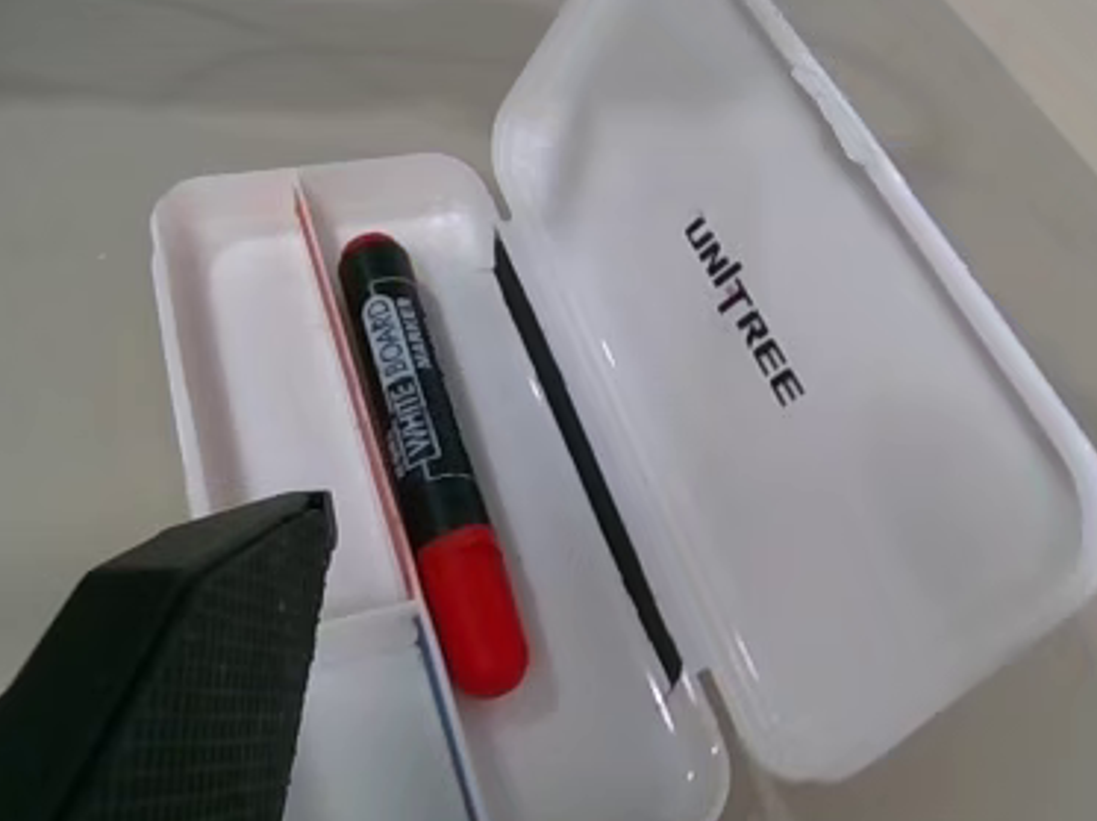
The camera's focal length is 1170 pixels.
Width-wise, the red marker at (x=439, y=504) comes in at 1.6 centimetres.
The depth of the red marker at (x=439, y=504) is 24.6 centimetres.
